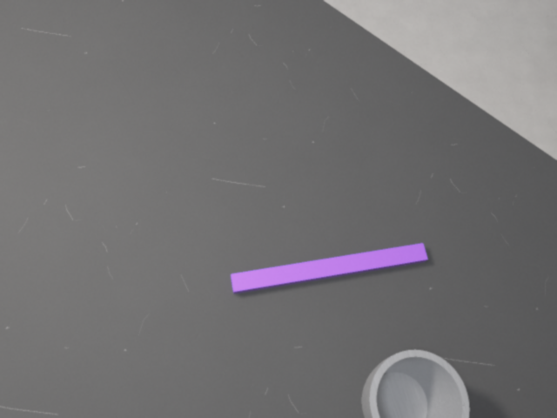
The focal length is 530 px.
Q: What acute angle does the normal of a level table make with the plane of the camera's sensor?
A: 68°.
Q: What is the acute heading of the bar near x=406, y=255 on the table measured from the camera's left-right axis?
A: 11°.
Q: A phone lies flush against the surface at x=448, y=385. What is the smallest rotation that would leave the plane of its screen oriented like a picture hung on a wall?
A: 3°.
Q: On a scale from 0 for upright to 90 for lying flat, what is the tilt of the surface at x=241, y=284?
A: 90°.
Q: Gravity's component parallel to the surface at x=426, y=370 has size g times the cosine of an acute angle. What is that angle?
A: 7°.
